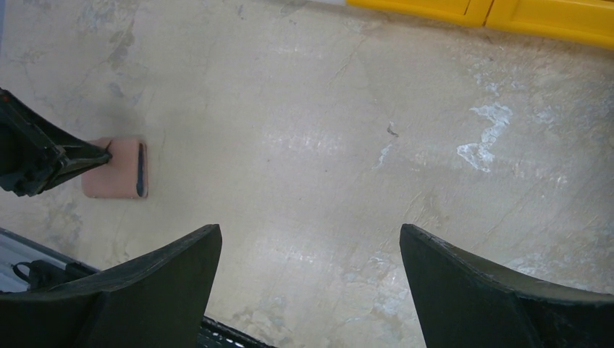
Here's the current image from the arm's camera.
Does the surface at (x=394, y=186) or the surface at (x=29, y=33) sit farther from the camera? The surface at (x=29, y=33)
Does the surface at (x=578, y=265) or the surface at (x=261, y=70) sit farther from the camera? The surface at (x=261, y=70)
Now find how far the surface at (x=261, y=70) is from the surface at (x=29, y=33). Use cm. Approx. 43.9 centimeters
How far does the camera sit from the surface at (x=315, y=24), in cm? Approx. 32.8 centimeters
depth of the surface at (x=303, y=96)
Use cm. Approx. 33.5 centimeters
